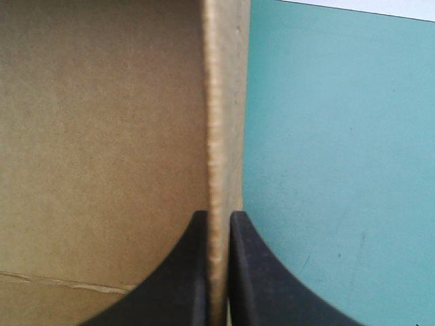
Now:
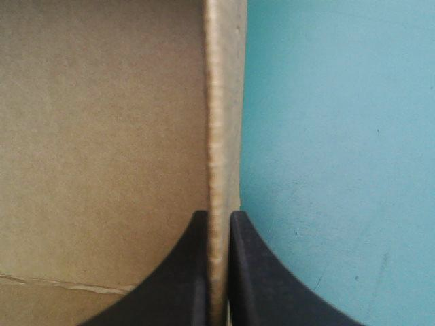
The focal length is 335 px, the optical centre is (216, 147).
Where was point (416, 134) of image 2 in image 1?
[383, 130]
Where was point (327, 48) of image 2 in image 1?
[304, 60]
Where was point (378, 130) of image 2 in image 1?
[351, 128]
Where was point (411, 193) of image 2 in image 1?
[382, 180]
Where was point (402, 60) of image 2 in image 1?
[368, 69]
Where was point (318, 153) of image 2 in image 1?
[301, 149]
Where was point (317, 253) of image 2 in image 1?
[303, 236]
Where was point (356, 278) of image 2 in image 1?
[339, 255]
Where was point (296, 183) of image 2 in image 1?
[282, 175]
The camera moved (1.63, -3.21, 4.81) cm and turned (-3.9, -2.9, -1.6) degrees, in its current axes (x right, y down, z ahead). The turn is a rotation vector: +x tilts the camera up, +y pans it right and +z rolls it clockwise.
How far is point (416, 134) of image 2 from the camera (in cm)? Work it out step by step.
Same point in image 1: (383, 130)
Lens distortion: small
Corrected for the turn = (383, 130) rotated by (3.9, 2.9, 1.6) degrees = (406, 111)
Disparity in y = 111 - 134 = -23 px
Pixels from centre = 111 - 147 = -36 px
Depth = (focal length · move down - pixels from centre · move ahead) / disparity = (335 · (-3.21) - (-36) · 4.81) / (-23) = (-1075.35 - (-173.16)) / (-23) = -902.19 / (-23) = 39.2 cm
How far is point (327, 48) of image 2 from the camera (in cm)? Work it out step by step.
Same point in image 1: (304, 60)
Lens distortion: small
Corrected for the turn = (304, 60) rotated by (3.9, 2.9, 1.6) degrees = (327, 36)
Disparity in y = 36 - 48 = -12 px
Pixels from centre = 36 - 147 = -111 px
Depth = (focal length · move down - pixels from centre · move ahead) / disparity = (335 · (-3.21) - (-111) · 4.81) / (-12) = (-1075.35 - (-533.91)) / (-12) = -541.44 / (-12) = 45.1 cm
